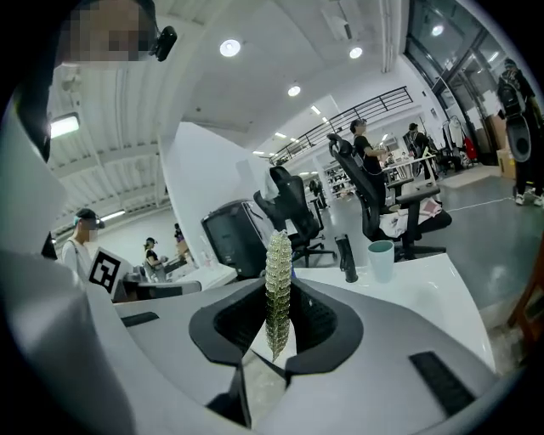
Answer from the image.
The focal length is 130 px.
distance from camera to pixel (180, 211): 4.7 ft
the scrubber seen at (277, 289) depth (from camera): 0.3 ft
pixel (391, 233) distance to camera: 1.8 ft
